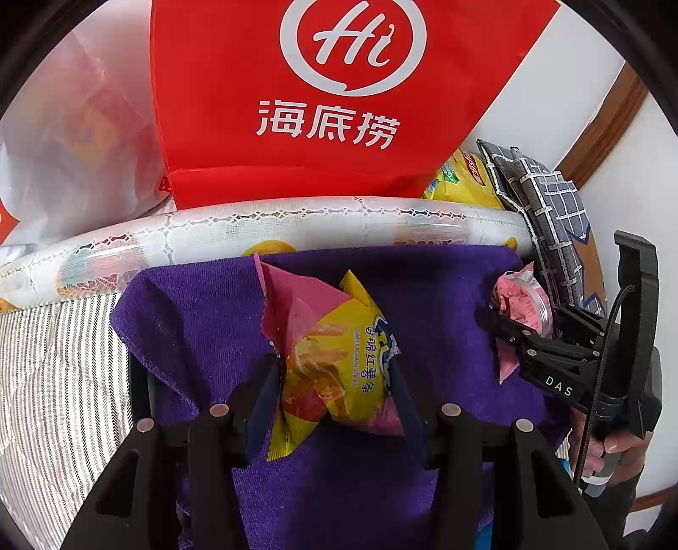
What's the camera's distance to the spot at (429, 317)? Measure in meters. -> 0.195
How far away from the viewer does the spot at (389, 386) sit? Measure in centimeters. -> 10.9
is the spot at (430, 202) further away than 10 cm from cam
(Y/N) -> Y
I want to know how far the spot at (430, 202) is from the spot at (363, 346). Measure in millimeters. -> 144
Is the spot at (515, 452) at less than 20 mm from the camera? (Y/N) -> N
